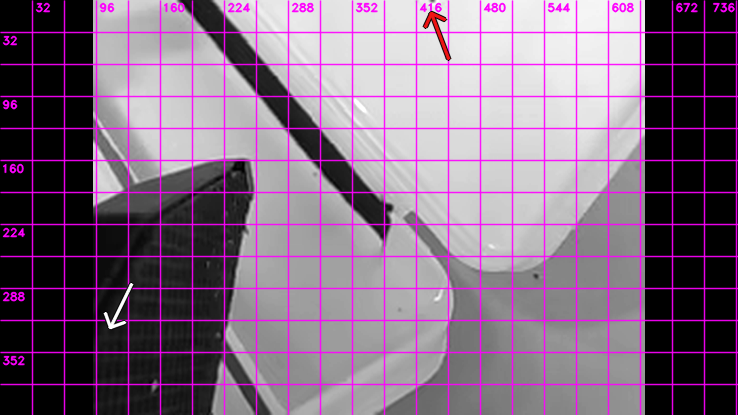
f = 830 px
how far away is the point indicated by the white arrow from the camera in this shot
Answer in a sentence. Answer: From the viewpoint of this photo, the point indicated by the white arrow is 0.07 m away.
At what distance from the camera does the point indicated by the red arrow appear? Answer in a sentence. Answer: The point indicated by the red arrow sits 0.15 m from the camera.
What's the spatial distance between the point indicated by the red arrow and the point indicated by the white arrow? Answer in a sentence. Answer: The direct distance between the point indicated by the red arrow and the point indicated by the white arrow works out to 0.10 m.
